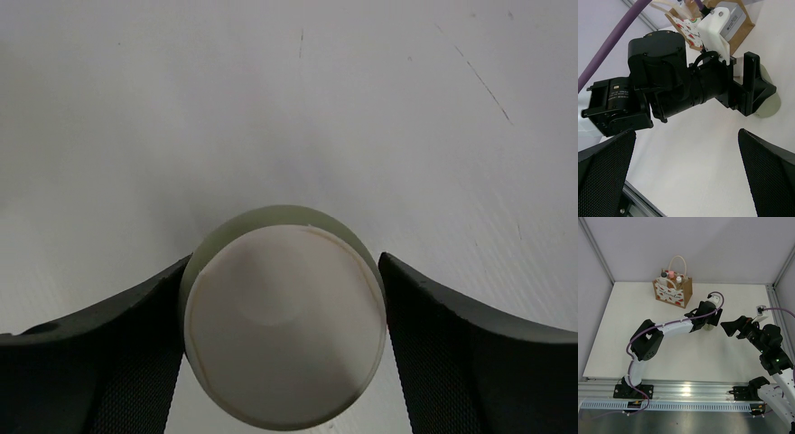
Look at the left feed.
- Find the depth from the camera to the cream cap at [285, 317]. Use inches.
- It's about 3.8 in away.
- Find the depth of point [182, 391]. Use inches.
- It's about 8.7 in away.
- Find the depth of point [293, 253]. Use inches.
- It's about 3.9 in away.
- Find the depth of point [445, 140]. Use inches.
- It's about 9.8 in away.
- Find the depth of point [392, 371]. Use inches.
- It's about 9.0 in away.
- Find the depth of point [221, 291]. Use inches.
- It's about 3.6 in away.
